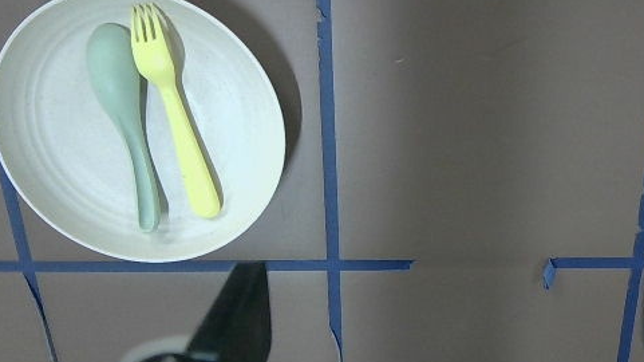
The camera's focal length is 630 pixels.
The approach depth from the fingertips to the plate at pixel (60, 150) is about 11.0 in.
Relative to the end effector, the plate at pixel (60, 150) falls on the left.
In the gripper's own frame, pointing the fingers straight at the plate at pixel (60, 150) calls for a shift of 10.5 in to the left and 1.6 in down.
